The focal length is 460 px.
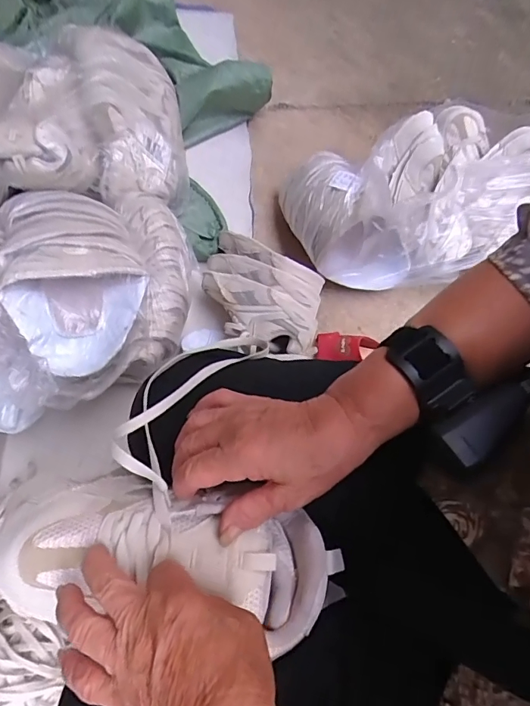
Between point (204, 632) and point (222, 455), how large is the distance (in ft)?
0.301

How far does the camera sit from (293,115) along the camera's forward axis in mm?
1101

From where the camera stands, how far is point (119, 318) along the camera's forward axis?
62.6 centimetres

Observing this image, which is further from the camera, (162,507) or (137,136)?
(137,136)

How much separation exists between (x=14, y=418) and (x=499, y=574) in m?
0.599

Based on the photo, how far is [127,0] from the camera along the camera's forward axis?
111.0 cm

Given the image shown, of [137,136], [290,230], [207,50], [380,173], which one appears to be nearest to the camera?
[380,173]

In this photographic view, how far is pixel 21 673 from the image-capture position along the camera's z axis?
494 mm

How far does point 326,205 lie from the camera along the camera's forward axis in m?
0.788

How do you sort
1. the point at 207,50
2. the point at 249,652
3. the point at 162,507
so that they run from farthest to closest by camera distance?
the point at 207,50 > the point at 162,507 > the point at 249,652

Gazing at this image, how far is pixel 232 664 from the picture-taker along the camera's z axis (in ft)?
0.734

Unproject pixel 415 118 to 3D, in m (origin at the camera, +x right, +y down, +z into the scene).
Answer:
(0.271, -0.423, 0.817)

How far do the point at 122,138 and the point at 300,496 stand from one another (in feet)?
2.463

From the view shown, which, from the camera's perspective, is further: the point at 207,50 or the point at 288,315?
the point at 207,50

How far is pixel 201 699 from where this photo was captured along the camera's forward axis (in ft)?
0.702

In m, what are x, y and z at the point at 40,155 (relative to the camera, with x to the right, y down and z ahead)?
(-0.353, -0.311, 0.708)

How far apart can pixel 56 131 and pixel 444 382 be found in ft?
2.387

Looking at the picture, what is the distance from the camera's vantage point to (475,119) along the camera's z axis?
0.933 metres

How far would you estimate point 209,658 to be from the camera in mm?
224

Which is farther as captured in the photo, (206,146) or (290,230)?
(206,146)

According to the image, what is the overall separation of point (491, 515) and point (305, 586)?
0.134m

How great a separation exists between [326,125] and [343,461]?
1039 mm

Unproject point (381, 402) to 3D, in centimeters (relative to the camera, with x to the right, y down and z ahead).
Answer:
(7.2, 3.1, 28.1)
